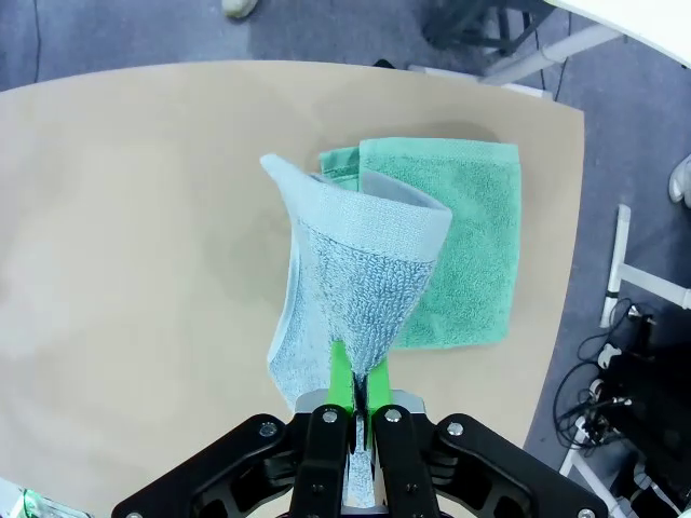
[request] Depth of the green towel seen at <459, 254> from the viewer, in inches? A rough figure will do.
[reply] 13 in
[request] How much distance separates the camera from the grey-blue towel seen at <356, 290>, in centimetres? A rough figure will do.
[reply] 12 cm
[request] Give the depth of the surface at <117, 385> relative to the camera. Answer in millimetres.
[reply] 374 mm
